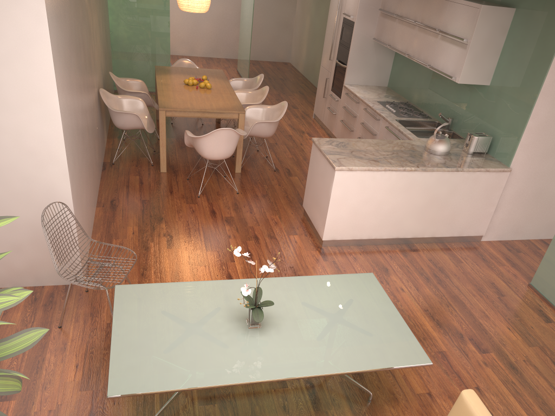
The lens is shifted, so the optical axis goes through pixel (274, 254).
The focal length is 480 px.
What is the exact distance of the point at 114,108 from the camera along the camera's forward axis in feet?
19.8

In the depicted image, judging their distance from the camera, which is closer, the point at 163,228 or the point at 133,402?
the point at 133,402

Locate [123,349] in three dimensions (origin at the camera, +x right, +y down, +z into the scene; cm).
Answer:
(-85, 54, 271)

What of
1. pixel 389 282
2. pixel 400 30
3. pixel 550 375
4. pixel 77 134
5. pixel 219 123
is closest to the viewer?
pixel 550 375

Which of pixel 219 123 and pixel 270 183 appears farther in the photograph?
pixel 219 123

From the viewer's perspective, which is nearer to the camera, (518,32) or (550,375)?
(550,375)

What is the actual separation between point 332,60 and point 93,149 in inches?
168

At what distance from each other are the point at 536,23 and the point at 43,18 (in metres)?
4.25

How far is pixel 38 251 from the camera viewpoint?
377 centimetres

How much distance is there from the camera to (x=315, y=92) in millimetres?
10110

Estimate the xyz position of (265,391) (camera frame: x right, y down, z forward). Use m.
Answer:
(-0.06, 0.94, 3.28)

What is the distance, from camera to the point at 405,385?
3467mm

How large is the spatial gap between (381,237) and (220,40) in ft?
28.5

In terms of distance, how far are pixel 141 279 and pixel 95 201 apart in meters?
1.43

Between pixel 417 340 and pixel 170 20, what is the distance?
1067 centimetres

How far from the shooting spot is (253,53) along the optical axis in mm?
12015

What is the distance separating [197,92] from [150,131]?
2.81ft

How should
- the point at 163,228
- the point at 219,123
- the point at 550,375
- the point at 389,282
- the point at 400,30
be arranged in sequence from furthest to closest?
1. the point at 219,123
2. the point at 400,30
3. the point at 163,228
4. the point at 389,282
5. the point at 550,375

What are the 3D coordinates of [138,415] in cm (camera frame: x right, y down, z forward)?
(-85, 101, 301)

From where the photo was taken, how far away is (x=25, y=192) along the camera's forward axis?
11.4 feet

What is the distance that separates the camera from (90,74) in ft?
16.5

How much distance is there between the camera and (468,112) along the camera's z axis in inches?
217

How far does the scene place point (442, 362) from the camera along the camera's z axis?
370cm
